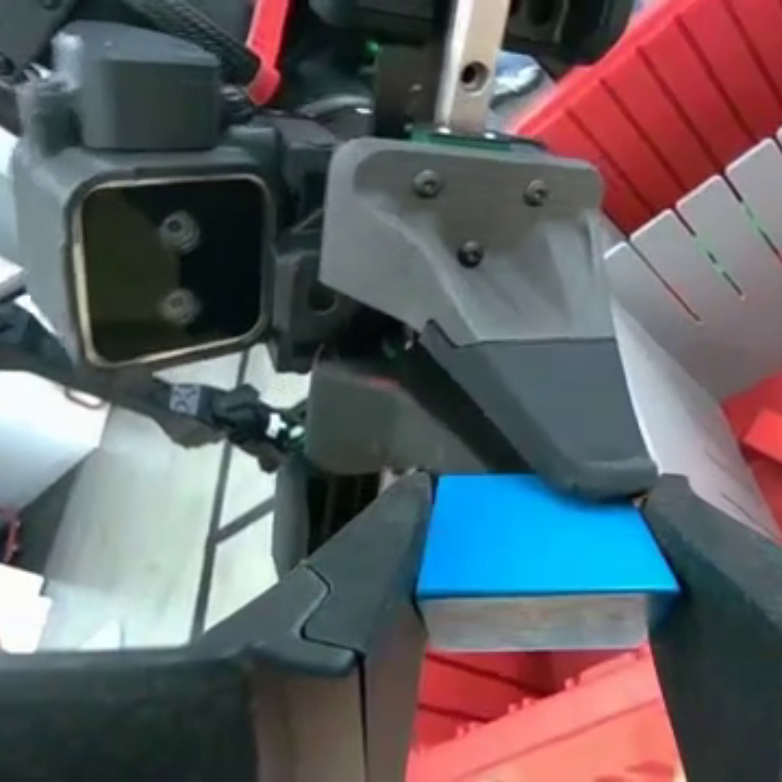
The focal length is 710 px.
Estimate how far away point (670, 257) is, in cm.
43.5
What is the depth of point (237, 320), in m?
0.167
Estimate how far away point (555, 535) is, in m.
0.096
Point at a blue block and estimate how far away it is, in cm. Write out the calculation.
Position in the image: (544, 539)
Endpoints: (546, 487), (546, 650)
Size in the image = 650 - 487 = 163 px
Actual size ~ 2.4 cm
Distance = focal length * actual size / size in the image = 710 * 2.4 / 163 = 10.5 cm
